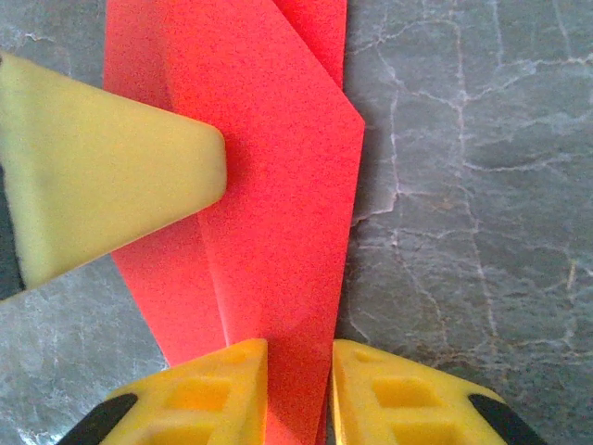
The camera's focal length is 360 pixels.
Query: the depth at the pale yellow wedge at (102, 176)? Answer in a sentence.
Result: The estimated depth of the pale yellow wedge at (102, 176) from the camera is 60 mm.
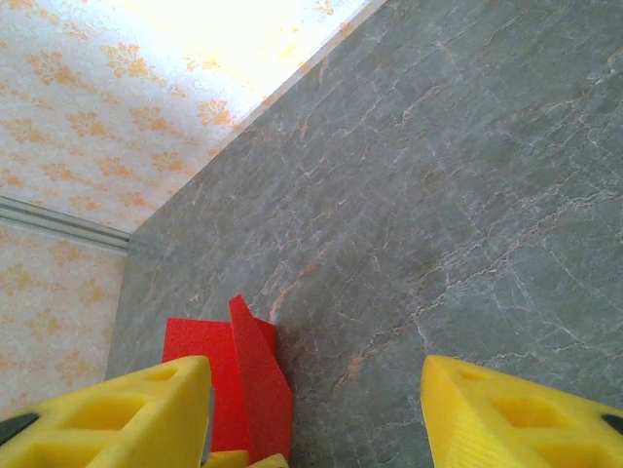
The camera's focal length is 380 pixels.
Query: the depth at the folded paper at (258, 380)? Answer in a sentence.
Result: The estimated depth of the folded paper at (258, 380) from the camera is 297 mm.
